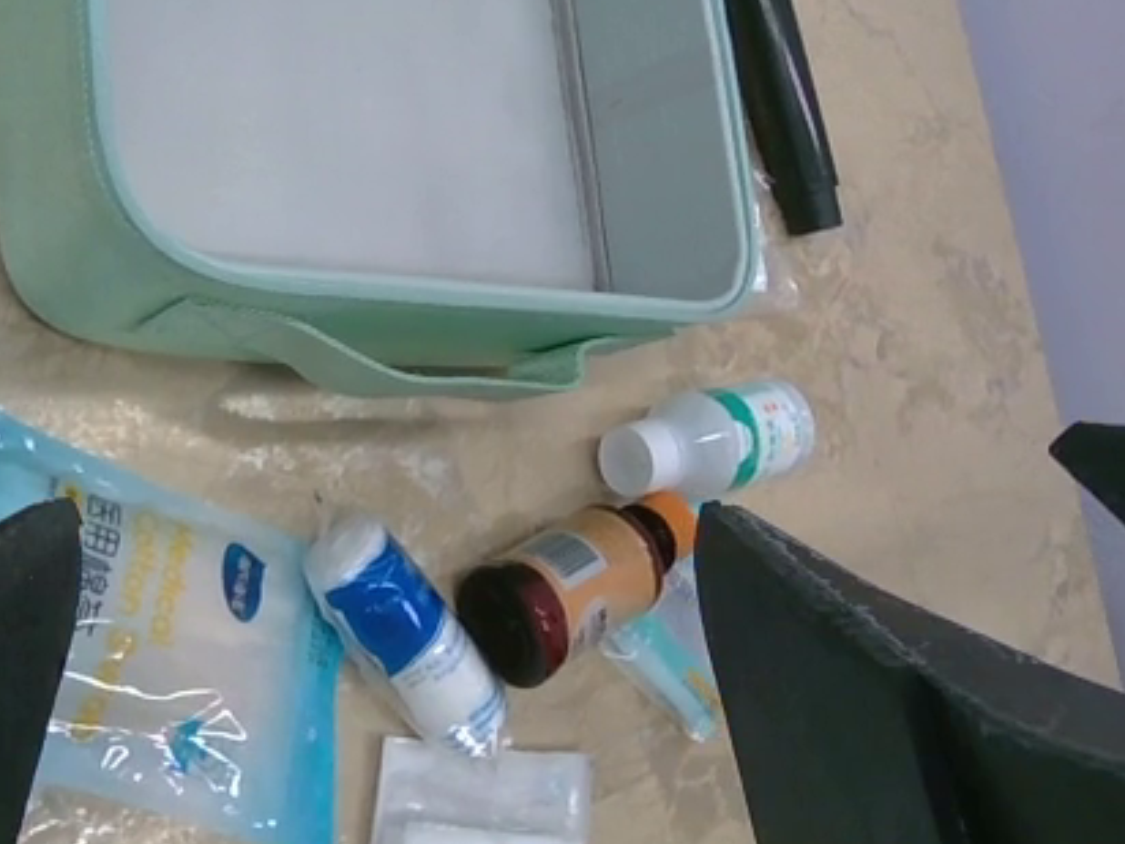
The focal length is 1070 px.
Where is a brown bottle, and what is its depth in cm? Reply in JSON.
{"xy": [574, 583], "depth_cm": 36.0}
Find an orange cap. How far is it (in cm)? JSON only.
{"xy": [664, 503], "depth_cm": 41.3}
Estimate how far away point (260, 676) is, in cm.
31.4
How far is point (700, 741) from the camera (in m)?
0.436
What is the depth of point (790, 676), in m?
0.109
